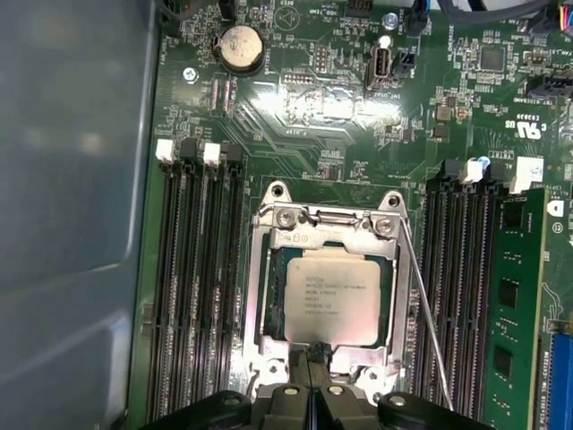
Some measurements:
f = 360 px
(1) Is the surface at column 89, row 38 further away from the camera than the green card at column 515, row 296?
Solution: no
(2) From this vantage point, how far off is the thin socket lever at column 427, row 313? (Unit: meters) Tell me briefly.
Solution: Somewhere near 0.168 m.
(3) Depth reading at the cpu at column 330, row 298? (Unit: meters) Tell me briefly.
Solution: Looks like 0.161 m.
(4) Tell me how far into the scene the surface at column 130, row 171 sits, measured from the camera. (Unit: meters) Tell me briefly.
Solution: It's 0.158 m away.
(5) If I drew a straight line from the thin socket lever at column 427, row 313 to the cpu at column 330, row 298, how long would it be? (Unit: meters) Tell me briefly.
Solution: Best guess: 0.048 m.
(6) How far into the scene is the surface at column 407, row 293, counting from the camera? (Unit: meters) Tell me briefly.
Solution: Approximately 0.169 m.
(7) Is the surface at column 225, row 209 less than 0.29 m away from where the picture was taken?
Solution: yes
